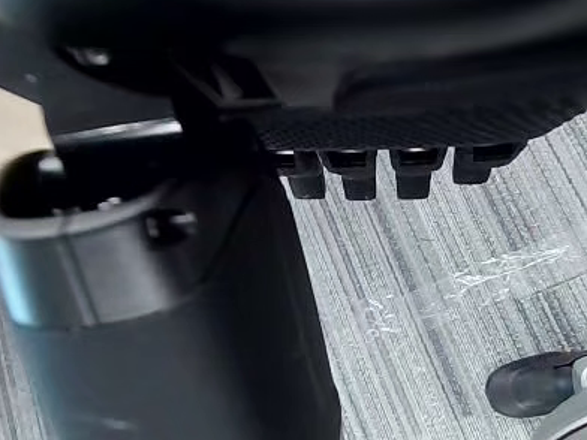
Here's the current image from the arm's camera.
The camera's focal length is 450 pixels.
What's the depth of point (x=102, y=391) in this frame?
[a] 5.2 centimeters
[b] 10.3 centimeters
a
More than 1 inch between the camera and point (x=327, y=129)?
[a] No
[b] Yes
b
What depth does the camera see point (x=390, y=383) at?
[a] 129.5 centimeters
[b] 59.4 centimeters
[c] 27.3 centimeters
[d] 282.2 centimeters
b
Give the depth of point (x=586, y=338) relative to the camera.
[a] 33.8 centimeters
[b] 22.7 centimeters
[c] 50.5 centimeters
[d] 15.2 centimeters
c
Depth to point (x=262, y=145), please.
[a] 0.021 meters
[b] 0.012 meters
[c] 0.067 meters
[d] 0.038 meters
c
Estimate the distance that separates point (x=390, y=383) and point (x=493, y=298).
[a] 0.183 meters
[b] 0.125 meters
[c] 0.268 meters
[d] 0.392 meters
a
